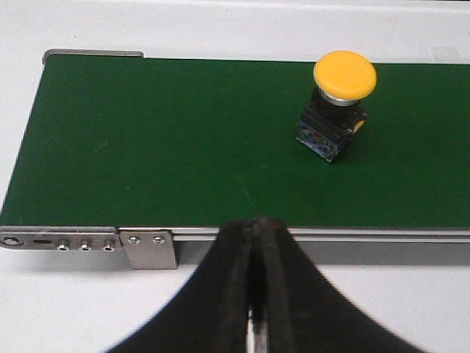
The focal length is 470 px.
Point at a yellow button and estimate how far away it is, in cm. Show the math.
Pixel: (346, 75)
Opposite edges: (314, 75), (376, 75)
Apparent size = 376 - 314 = 62 px
Actual size: about 3.7 cm
Distance = focal length * actual size / apparent size = 470 * 3.7 / 62 = 28.0 cm
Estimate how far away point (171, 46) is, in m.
0.486
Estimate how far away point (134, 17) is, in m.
0.506
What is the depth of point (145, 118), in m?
0.352
